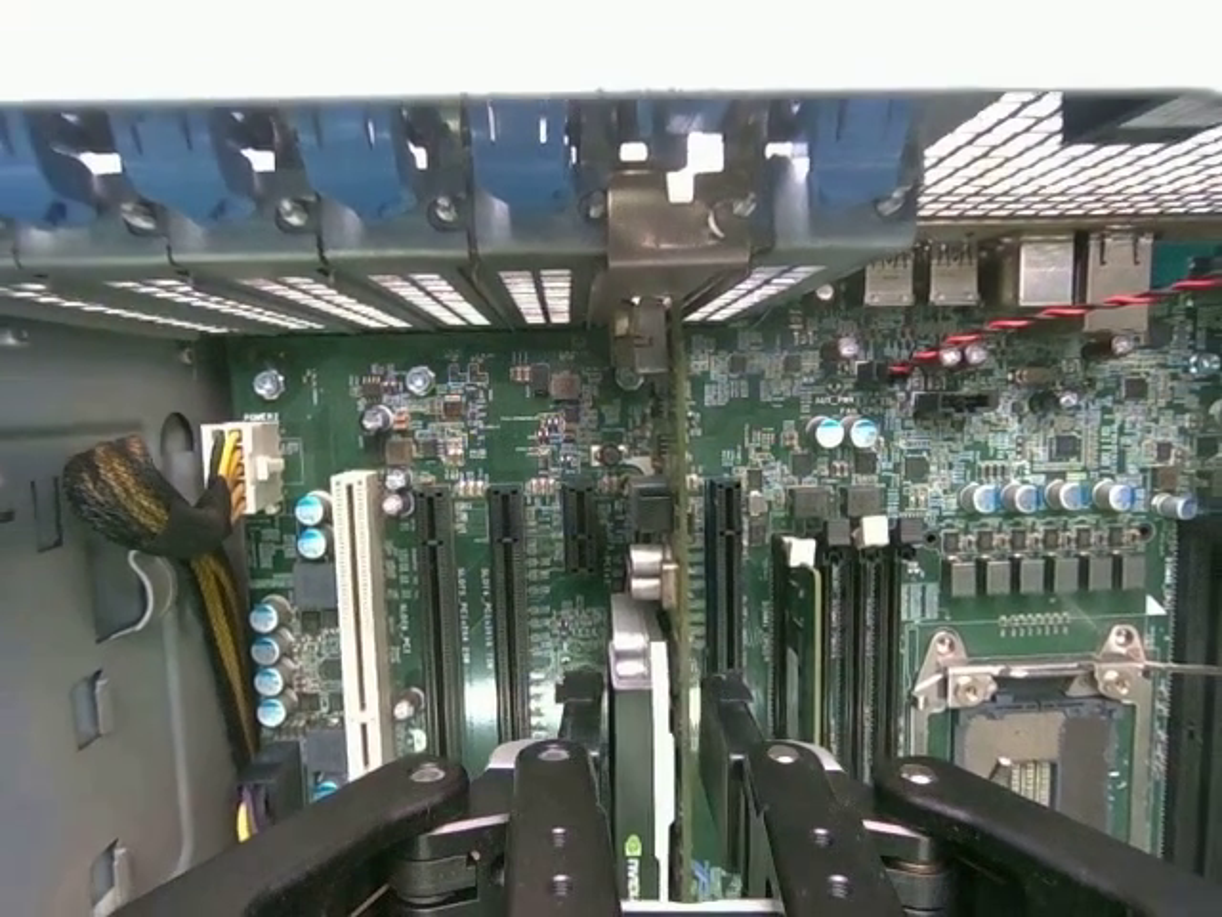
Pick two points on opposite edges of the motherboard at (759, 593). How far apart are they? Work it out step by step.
True size ~ 27.0 cm
Edge pixels: (259, 635), (1172, 560)
Size in the image = sqrt((1172 - 259)**2 + (635 - 560)**2) = 916 px
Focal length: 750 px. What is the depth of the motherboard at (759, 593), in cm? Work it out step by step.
Depth = focal length * true size / size in the image = 750 * 27.0 / 916 = 22.1 cm
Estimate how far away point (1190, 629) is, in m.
0.225
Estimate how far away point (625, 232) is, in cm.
10.2
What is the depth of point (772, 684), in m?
0.221
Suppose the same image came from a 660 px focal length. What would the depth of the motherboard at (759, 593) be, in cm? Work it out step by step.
Depth = focal length * true size / size in the image = 660 * 27.0 / 916 = 19.5 cm
